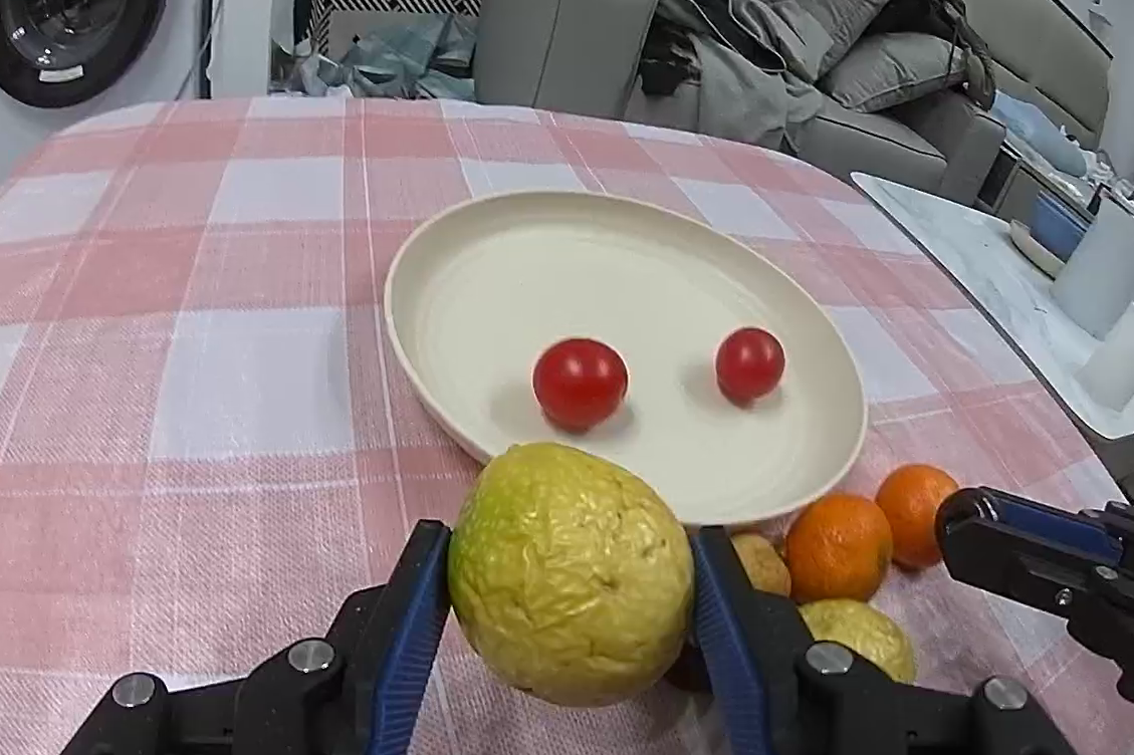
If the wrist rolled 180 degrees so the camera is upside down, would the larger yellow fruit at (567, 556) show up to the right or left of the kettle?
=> Right.
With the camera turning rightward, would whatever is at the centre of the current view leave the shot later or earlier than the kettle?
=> Earlier.
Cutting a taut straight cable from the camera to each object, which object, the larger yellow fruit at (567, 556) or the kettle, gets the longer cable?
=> The kettle.
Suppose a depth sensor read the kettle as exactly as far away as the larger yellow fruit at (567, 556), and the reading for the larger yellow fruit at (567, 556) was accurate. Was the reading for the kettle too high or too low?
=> Too low.
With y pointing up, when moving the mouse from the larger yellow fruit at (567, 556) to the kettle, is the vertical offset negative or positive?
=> Positive.
